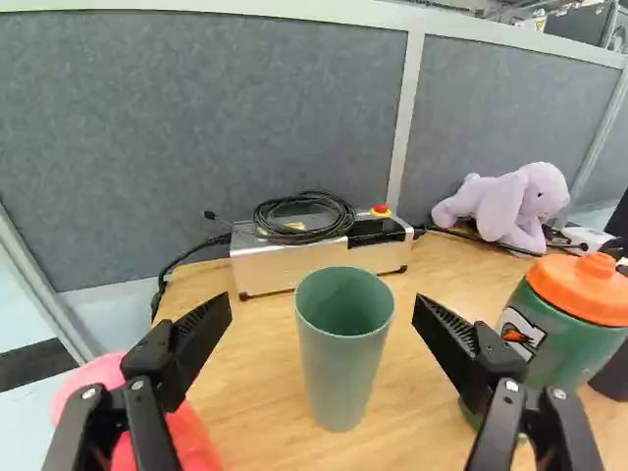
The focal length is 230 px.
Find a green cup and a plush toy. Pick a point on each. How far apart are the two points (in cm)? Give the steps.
Green cup: pixel (343, 304), depth ~ 26.1 cm
Plush toy: pixel (506, 205), depth ~ 52.3 cm
Difference across the image ~ 42.2 cm
Depth difference = 52.3 - 26.1 = 26.2 cm
Straight-line distance = sqrt(difference across the image**2 + depth difference**2) = sqrt(42.2**2 + 26.2**2) = 49.7 cm
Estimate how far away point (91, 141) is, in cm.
42.2
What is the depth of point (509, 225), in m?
0.535
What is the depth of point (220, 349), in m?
0.349
